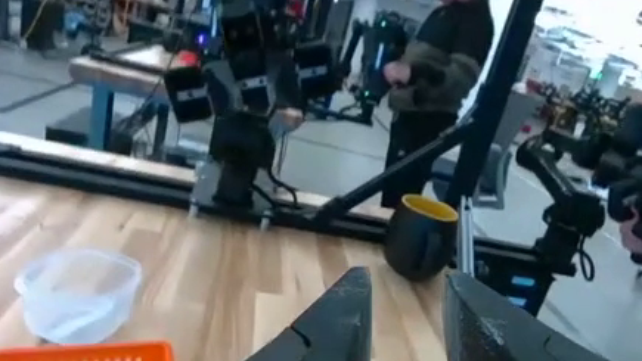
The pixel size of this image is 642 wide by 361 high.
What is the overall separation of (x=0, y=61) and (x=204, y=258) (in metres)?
5.013

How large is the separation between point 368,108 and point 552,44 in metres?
3.048

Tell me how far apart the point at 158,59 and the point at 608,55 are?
148.00 inches

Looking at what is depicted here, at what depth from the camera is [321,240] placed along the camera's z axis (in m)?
0.738

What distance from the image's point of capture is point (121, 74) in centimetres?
163.0

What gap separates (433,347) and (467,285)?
479 mm

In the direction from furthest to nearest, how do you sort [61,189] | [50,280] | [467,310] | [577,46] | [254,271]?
[577,46], [61,189], [254,271], [50,280], [467,310]

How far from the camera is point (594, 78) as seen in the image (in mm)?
4056

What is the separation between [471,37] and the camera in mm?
1961

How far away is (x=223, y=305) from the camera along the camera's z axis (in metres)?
0.522

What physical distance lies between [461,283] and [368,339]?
22mm

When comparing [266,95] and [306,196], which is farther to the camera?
[306,196]

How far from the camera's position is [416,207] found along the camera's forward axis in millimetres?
706

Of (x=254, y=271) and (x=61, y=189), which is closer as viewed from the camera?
(x=254, y=271)

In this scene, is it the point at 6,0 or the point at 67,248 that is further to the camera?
the point at 6,0

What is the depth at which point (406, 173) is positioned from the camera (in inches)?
29.28

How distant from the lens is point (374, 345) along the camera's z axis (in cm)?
51.1

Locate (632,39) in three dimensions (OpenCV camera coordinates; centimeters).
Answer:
(267.2, -122.1, 391.0)

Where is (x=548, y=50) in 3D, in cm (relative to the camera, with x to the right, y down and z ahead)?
(200.3, -114.4, 409.3)

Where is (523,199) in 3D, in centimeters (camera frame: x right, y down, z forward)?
(157.6, 14.8, 357.9)

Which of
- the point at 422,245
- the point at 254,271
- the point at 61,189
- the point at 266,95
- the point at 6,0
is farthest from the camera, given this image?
the point at 6,0

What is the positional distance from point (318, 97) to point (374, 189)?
8.46 inches

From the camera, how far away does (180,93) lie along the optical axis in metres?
0.570
